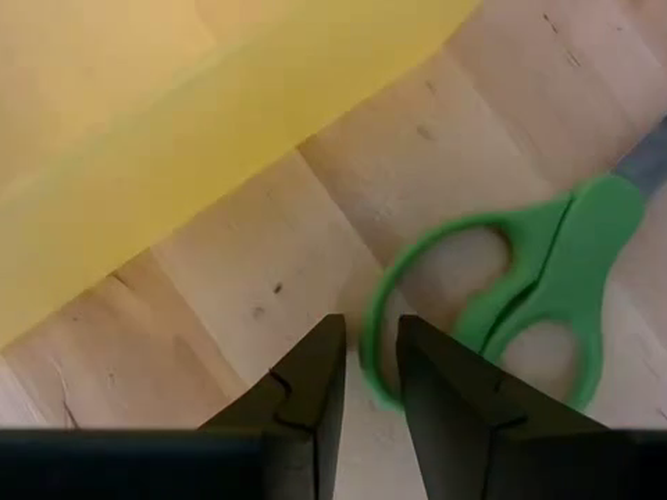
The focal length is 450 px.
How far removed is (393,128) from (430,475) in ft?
0.254

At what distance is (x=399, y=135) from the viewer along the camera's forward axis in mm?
112

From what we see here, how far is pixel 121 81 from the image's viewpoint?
10.9cm

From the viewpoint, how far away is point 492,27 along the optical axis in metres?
0.114

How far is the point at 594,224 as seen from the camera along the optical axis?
0.107 m

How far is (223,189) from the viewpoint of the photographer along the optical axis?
108 millimetres

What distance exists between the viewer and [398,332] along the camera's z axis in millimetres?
108

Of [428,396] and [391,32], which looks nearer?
[428,396]

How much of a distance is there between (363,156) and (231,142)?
32mm

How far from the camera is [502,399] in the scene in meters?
0.065

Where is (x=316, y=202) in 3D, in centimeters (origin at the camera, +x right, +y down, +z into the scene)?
(-0.4, -1.2, 11.0)

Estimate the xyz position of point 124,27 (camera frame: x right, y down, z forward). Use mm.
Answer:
(-51, -55, 110)

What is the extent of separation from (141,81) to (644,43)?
5.03 inches

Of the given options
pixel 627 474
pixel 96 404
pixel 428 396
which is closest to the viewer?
pixel 627 474

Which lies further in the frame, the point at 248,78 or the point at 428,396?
the point at 248,78

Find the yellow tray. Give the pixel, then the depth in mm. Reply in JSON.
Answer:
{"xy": [92, 153], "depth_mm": 108}

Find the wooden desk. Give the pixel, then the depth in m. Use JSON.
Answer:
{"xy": [299, 238], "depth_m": 0.109}

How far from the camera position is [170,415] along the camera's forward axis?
106 millimetres

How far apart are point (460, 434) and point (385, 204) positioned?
0.191 ft
